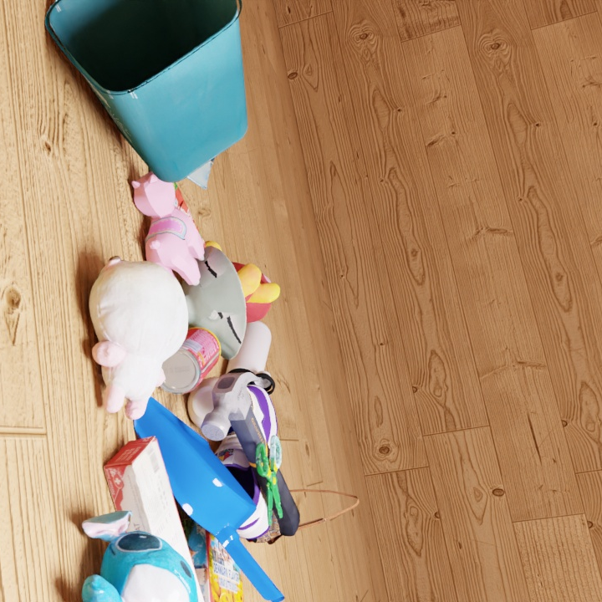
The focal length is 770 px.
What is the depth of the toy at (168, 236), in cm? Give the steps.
Edge pixels: (166, 181), (186, 284)
Physical span across the view ~ 14.8 cm
Span in the image = sqrt((186 - 166)**2 + (284 - 181)**2) = 105 px
Depth = focal length * physical span / span in the image = 770 * 14.8 / 105 = 108.5 cm
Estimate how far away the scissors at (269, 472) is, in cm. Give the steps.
Edge pixels: (267, 441), (269, 521)
Physical span across the view ~ 11.2 cm
Span in the image = sqrt((269 - 267)**2 + (521 - 441)**2) = 80 px
Depth = focal length * physical span / span in the image = 770 * 11.2 / 80 = 107.8 cm
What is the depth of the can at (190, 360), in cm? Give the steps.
Edge pixels: (212, 333), (168, 392)
Physical span across the view ~ 10.2 cm
Span in the image = sqrt((212 - 168)**2 + (392 - 333)**2) = 74 px
Depth = focal length * physical span / span in the image = 770 * 10.2 / 74 = 106.1 cm
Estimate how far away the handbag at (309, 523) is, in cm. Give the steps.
Edge pixels: (251, 542), (359, 499)
Physical span across the view ~ 19.1 cm
Span in the image = sqrt((359 - 251)**2 + (542 - 499)**2) = 116 px
Depth = focal length * physical span / span in the image = 770 * 19.1 / 116 = 126.8 cm
